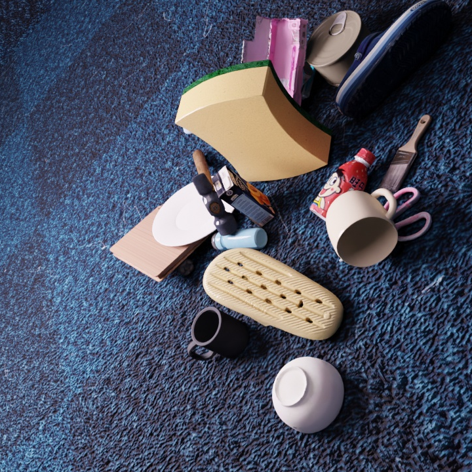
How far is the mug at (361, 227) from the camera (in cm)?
93.6
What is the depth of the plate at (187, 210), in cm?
128.1
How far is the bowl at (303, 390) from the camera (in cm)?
91.1
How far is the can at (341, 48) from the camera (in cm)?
118.2
